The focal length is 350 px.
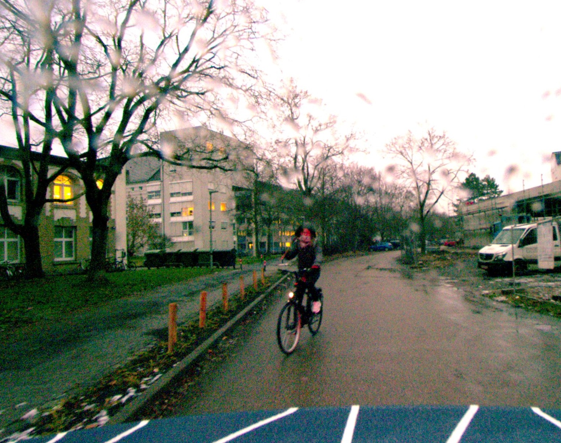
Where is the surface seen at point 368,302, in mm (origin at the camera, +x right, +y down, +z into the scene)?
(2605, 2335, 9780)

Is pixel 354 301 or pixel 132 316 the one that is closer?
pixel 132 316

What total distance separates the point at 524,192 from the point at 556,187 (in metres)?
4.60

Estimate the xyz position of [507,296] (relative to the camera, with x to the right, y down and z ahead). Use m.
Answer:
(6.22, 2.05, 8.44)

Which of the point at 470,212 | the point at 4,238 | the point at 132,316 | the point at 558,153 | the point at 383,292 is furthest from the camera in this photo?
the point at 558,153

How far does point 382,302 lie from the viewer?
9677mm

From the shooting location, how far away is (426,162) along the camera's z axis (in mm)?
27066

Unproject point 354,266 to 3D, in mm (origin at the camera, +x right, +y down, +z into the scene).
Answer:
(5154, 3029, 23011)

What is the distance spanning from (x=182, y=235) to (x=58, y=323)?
50.9m

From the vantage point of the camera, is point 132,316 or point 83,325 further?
point 132,316

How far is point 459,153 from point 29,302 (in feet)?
84.3

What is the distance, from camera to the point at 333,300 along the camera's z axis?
1022 centimetres

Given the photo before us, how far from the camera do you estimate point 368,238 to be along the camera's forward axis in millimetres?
59492

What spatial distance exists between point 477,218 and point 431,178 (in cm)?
1706

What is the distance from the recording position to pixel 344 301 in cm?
991

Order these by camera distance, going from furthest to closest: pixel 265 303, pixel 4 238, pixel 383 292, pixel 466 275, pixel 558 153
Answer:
pixel 558 153, pixel 4 238, pixel 466 275, pixel 383 292, pixel 265 303

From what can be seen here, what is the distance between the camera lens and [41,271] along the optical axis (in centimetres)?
1976

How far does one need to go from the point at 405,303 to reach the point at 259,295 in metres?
4.23

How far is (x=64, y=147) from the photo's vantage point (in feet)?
37.6

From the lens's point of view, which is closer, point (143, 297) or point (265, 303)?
point (265, 303)

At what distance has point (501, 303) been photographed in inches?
319

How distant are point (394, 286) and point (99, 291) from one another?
10357 mm

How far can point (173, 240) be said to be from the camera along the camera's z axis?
59.1 m
